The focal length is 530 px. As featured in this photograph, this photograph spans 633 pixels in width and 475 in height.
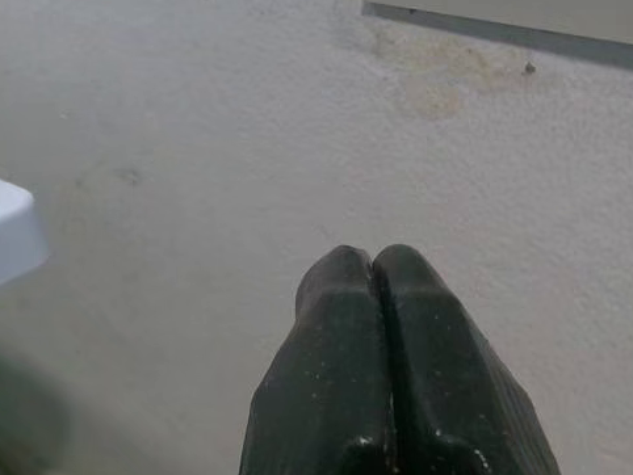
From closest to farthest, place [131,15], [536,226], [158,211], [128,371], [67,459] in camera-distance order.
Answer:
1. [536,226]
2. [131,15]
3. [158,211]
4. [128,371]
5. [67,459]

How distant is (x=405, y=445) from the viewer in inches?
2.40

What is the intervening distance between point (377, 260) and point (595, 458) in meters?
0.320

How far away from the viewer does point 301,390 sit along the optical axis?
0.201 feet

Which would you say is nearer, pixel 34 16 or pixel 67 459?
pixel 34 16

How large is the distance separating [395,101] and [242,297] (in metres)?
0.226

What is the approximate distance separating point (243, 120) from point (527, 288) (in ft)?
0.721

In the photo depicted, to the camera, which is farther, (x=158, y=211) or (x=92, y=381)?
(x=92, y=381)

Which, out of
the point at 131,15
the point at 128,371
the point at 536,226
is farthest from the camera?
the point at 128,371

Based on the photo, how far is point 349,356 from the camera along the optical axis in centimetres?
6.5

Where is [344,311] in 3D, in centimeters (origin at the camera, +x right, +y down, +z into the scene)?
(0.4, 1.0, 7.2)

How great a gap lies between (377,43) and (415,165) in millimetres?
74

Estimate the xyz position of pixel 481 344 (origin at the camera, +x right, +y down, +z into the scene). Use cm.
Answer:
(2.2, 1.4, 7.0)

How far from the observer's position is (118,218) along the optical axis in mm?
510

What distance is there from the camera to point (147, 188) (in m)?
0.469

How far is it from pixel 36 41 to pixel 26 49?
0.063ft

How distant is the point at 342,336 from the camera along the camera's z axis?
0.068m

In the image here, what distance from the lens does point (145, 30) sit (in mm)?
395

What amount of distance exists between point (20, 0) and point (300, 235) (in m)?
0.325

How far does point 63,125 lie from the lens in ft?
1.639

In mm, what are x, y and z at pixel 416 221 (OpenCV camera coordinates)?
(63, -10, 335)

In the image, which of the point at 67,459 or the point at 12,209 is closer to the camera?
the point at 12,209

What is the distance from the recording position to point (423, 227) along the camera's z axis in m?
0.334
